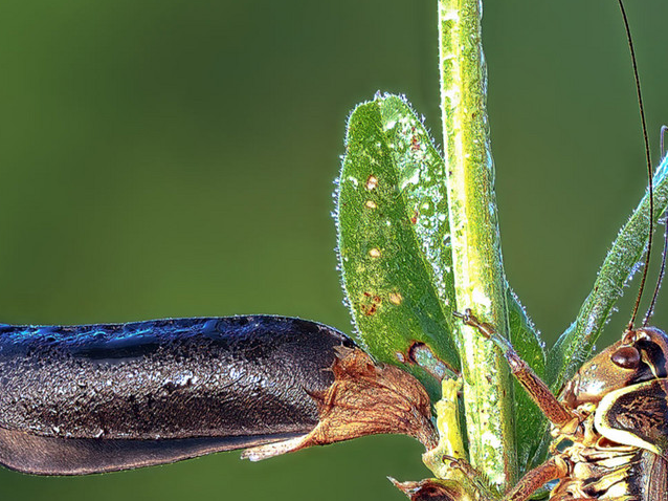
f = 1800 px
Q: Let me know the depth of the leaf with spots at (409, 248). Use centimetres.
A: 7.4 centimetres
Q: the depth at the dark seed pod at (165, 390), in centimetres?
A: 6.7 centimetres
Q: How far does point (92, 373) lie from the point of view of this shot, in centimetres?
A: 6.8 centimetres
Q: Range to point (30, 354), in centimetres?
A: 6.9 centimetres
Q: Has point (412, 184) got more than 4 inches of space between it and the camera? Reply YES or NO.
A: NO
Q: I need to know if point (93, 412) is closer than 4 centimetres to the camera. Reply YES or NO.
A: NO
